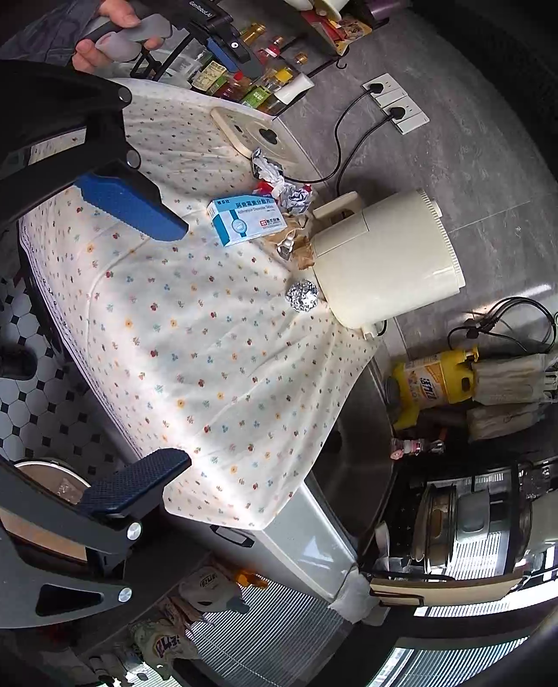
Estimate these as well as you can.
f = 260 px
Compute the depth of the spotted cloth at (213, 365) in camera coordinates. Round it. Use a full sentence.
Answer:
The camera sees the spotted cloth at (213, 365) at a depth of 11 in.
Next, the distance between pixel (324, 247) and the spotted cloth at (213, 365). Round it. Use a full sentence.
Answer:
The distance of pixel (324, 247) from the spotted cloth at (213, 365) is about 12 in.
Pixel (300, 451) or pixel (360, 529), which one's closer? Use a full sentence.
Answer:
Of pixel (360, 529) and pixel (300, 451), the lower depth value goes to pixel (300, 451).
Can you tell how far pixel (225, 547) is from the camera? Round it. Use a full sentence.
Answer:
Judging by eye, pixel (225, 547) is 20 in from the camera.
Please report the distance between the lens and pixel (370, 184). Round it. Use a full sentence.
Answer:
The distance between the camera and pixel (370, 184) comes out to 21 in.
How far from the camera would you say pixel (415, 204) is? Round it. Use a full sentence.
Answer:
The camera is separated from pixel (415, 204) by 13 in.
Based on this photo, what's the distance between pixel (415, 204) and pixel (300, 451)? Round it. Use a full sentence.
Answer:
The 3D distance between pixel (415, 204) and pixel (300, 451) comes to 16 in.
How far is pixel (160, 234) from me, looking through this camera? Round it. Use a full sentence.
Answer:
Pixel (160, 234) is at a depth of 4 in.
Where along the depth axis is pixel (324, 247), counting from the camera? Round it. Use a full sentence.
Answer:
The distance between the lens and pixel (324, 247) is 17 in.
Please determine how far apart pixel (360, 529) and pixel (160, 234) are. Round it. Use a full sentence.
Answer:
Taking depth into account, pixel (360, 529) and pixel (160, 234) are 23 in apart.
